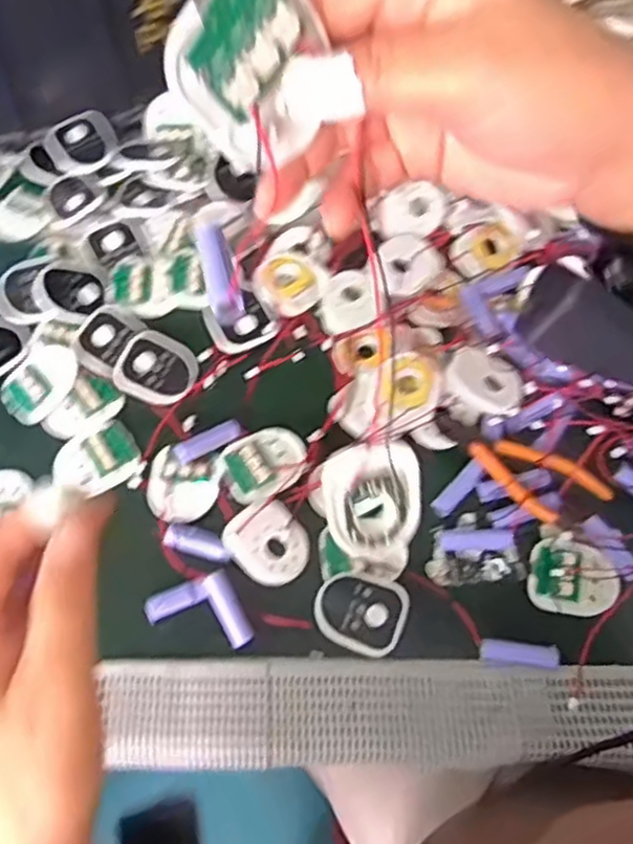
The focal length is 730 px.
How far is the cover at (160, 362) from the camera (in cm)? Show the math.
Opposite edges: (120, 351), (193, 387)
Actual span ≈ 6.3 cm
Apparent span = sqrt((193 - 120)^2 + (387 - 351)^2) = 81 px
Depth = focal length * actual span / apparent span = 730 * 6.3 / 81 = 56.8 cm
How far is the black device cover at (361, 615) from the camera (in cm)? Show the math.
Opposite edges: (313, 615), (408, 615)
Actual span ≈ 6.3 cm
Apparent span = 408 - 313 = 95 px
Depth = focal length * actual span / apparent span = 730 * 6.3 / 95 = 48.4 cm
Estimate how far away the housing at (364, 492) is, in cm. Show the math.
Opposite edges: (372, 444), (372, 560)
Actual span ≈ 5.8 cm
Apparent span = 560 - 444 = 116 px
Depth = focal length * actual span / apparent span = 730 * 5.8 / 116 = 36.5 cm
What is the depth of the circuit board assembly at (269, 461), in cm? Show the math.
Opposite edges: (221, 478), (307, 446)
Actual span ≈ 6.6 cm
Apparent span = sqrt((307 - 221)^2 + (478 - 446)^2) = 92 px
Depth = focal length * actual span / apparent span = 730 * 6.6 / 92 = 52.4 cm
